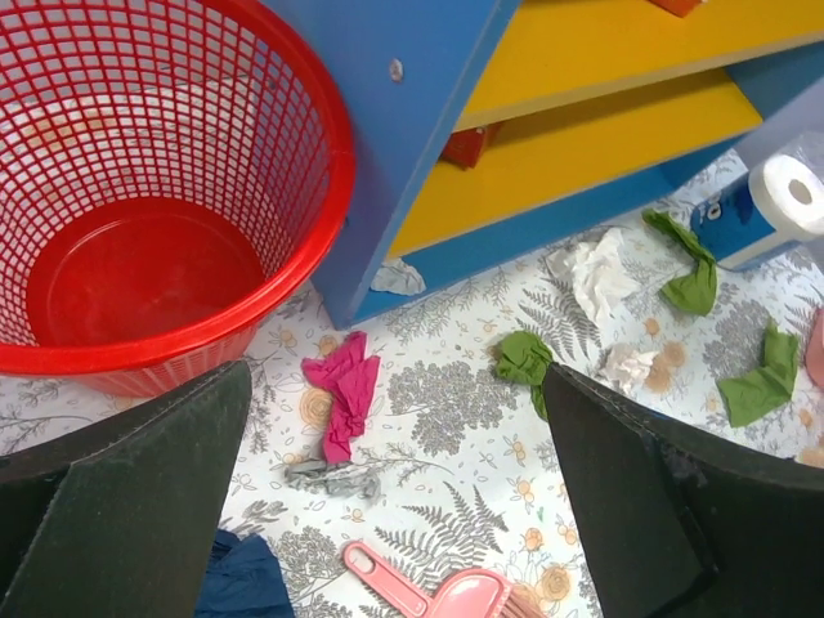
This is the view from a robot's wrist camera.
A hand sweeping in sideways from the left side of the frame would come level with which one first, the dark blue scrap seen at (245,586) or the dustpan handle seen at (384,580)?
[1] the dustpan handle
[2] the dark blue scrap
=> 2
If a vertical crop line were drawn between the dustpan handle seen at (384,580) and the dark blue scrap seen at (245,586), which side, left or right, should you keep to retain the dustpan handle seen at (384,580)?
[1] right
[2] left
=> 1
